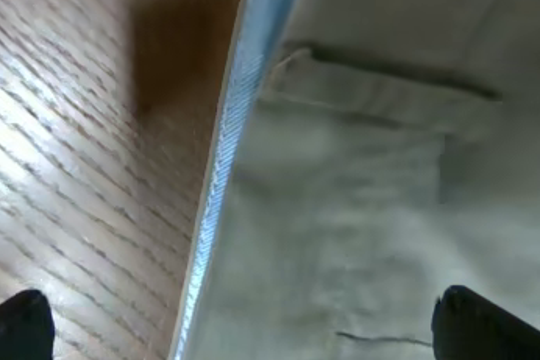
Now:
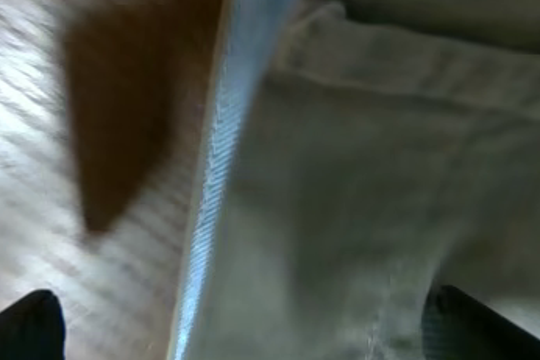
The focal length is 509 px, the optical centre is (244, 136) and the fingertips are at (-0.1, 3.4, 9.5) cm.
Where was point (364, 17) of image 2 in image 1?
[324, 58]
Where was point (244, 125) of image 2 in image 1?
[242, 135]
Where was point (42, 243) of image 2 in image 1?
[82, 230]
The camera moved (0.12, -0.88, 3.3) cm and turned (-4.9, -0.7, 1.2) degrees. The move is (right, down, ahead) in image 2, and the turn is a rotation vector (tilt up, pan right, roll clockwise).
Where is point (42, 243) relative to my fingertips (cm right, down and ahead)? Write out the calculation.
Same point in image 1: (82, 230)
Lens distortion: small
Corrected for the turn = (82, 230) rotated by (4.9, 0.7, -1.2) degrees = (92, 189)
Disparity in y = 189 - 243 = -54 px
Pixels from centre = 189 - 136 = 53 px
Depth = (focal length × move down - pixels from centre × move ahead) / disparity = (509 × (-0.88) - 53 × 3.3) / (-54) = (-447.92 - 174.9) / (-54) = -622.82 / (-54) = 11.5 cm
Right of the camera = (x - centre x) × depth / focal length = (42 - 244) × 11.5 / 509 = -4.6 cm
Down from the camera = (y - centre y) × depth / focal length = (243 - 136) × 11.5 / 509 = 2.4 cm
Offset = (right, down, depth) - fingertips = (-4.6, 2.4, 11.5) - (-0.1, 3.4, 9.5) = (-4.5, -1.0, 2.0) cm
Between the fingers? no
